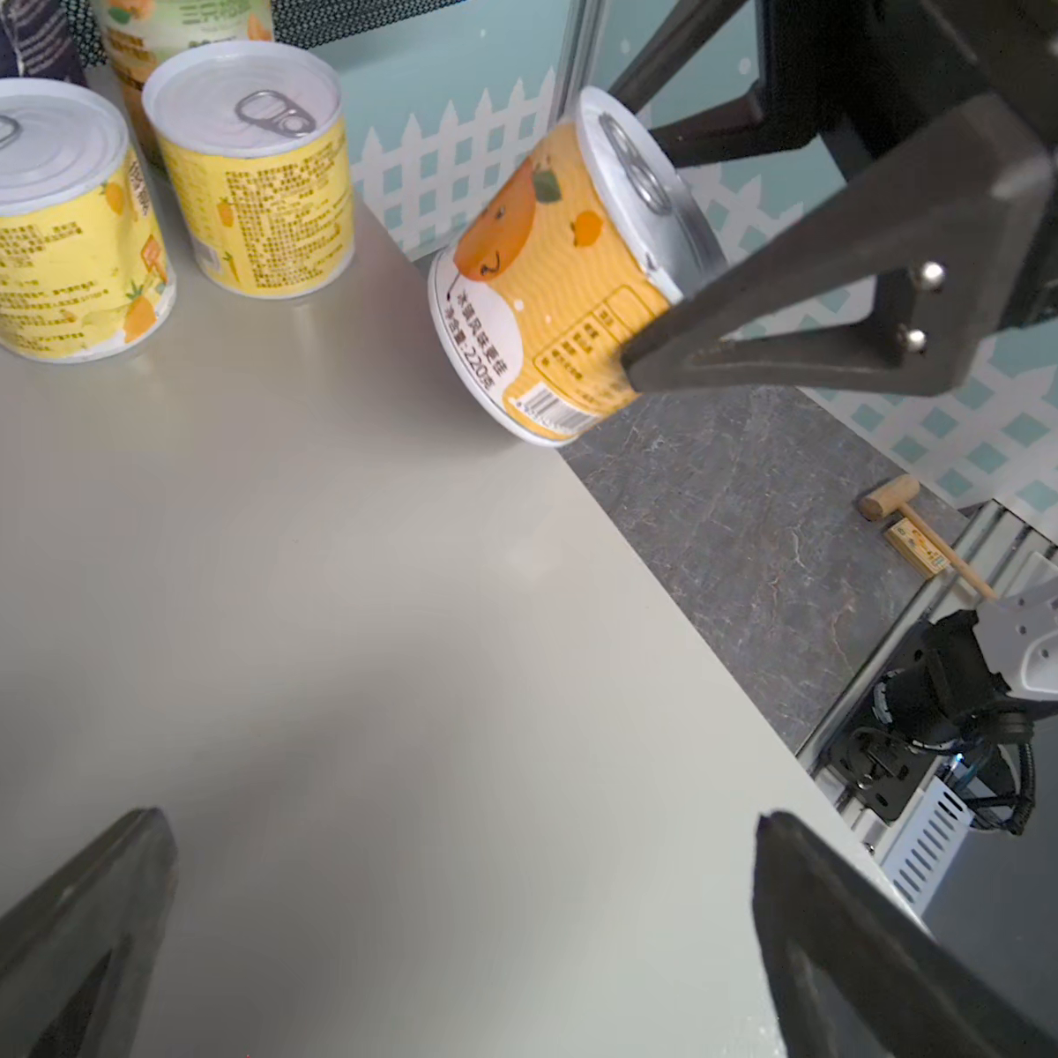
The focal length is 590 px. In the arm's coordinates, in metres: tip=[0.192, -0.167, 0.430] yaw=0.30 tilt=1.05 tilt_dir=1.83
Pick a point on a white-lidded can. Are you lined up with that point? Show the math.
White-lidded can: at (245, 100)
Spot straight below the gripper: (431, 882)
Error right in the image ≈ -0.080 m
Error up in the image ≈ 0.241 m
Image right, in the arm's axes = (cos(yaw), sin(yaw)) = (cos(0.30), sin(0.30)) = (0.955, 0.296)
Image up, in the arm's axes = (-sin(yaw), cos(yaw)) = (-0.296, 0.955)
Move = error right * image right + error up * image up = -0.080 * (0.955, 0.296) + 0.241 * (-0.296, 0.955) = (-0.148, 0.206) m
New position = tip + move = (0.192, -0.167) + (-0.148, 0.206) = (0.044, 0.039) m
Distance to move = sqrt((-0.148)^2 + 0.206^2) = 0.254 m
Lined up (within 0.02 m)? 0.254 >= 0.02, so no
